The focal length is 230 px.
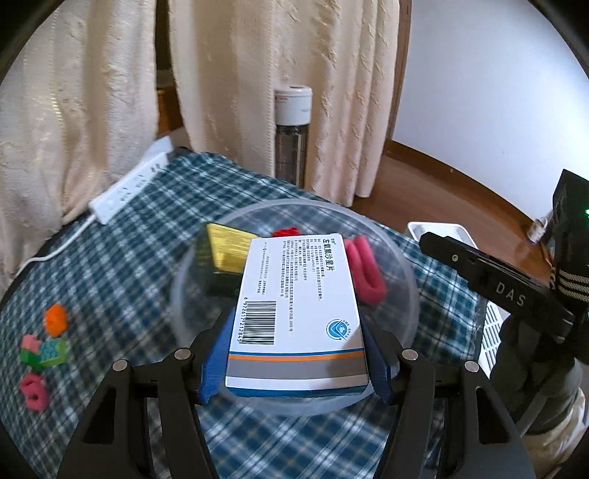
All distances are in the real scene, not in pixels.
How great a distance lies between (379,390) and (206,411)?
15.0cm

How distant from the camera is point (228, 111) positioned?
435 mm

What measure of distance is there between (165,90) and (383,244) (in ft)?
1.750

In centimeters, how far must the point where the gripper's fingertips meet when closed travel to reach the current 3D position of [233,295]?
7.9

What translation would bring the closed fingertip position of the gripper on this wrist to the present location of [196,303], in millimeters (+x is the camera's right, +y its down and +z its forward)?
(-91, 15, 61)

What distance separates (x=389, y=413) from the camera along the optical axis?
0.140m

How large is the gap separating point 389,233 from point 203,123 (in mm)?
480

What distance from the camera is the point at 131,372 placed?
0.057m

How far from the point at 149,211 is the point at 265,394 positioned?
33.7 cm

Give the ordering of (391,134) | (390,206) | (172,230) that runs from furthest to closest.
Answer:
(391,134) > (390,206) > (172,230)

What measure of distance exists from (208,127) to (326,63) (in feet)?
1.469

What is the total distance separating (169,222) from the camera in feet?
0.946

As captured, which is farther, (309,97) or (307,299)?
(309,97)

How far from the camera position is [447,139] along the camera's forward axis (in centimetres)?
171.8

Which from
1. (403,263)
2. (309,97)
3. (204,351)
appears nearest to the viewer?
(204,351)

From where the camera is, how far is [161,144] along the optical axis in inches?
16.80

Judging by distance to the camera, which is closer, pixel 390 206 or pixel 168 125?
pixel 168 125

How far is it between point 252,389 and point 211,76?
559 millimetres

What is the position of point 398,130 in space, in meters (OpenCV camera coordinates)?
(1.103, -1.275, 2.008)

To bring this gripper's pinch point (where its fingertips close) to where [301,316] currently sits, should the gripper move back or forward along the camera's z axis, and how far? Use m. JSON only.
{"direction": "back", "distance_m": 0.022}

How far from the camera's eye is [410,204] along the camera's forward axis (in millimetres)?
1576

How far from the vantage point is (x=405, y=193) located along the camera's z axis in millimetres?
1668

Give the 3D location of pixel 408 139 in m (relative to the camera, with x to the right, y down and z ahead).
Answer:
(1.213, -1.184, 2.003)

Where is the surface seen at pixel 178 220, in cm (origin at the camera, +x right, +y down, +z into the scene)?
(-16.6, -4.1, 29.1)

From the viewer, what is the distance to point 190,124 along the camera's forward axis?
0.419m

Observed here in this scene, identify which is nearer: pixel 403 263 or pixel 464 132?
pixel 403 263

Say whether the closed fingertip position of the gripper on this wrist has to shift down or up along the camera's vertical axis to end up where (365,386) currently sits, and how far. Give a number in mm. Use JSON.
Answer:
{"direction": "down", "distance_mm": 25}
